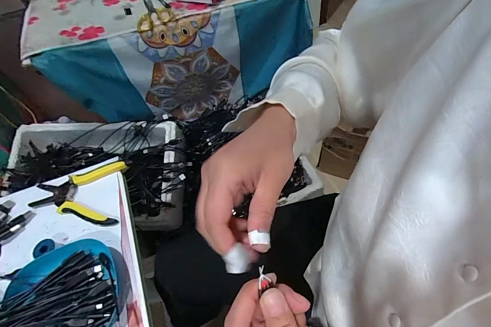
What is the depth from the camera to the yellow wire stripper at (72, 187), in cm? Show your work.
Edges: (28, 206), (126, 165)
True span across the line of sight ~ 17.4 cm
Span in pixels = sqrt((126 - 28)**2 + (206 - 165)**2) = 106 px
Focal length ~ 280 px
Depth = focal length * true span / span in pixels = 280 * 17.4 / 106 = 46.0 cm
